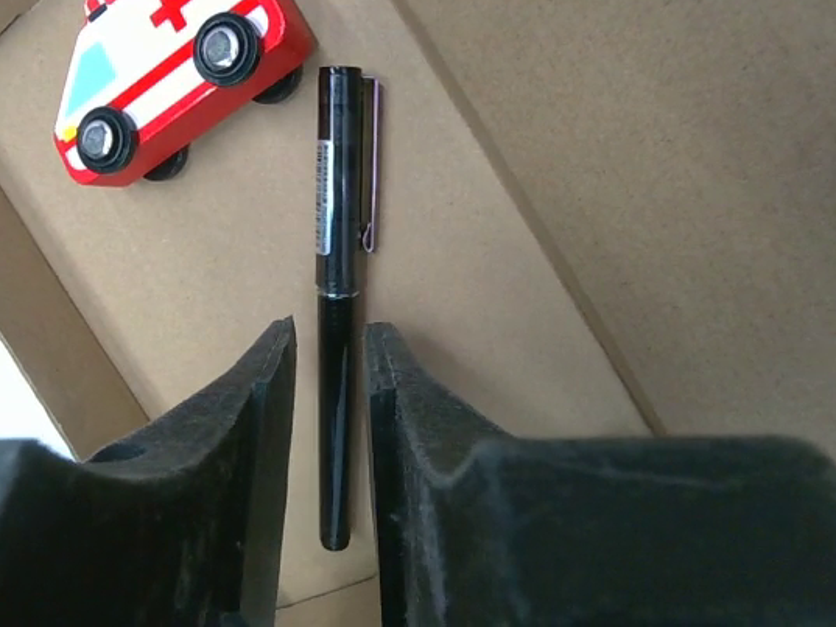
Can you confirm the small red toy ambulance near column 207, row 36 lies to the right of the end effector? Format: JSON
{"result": false}

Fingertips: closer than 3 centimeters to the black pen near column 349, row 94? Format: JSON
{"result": false}

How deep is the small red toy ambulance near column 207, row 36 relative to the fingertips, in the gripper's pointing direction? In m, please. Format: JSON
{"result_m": 0.043}

